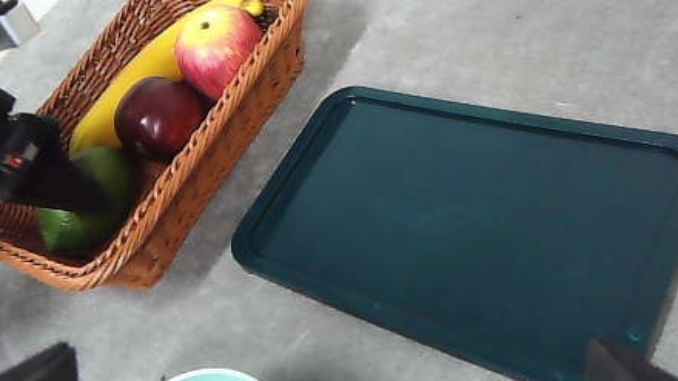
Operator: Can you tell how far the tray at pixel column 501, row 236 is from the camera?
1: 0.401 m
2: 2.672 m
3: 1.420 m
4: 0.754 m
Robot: 1
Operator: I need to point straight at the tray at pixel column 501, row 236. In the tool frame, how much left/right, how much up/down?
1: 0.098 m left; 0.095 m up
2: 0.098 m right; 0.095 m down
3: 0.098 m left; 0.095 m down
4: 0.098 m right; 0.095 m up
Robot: 2
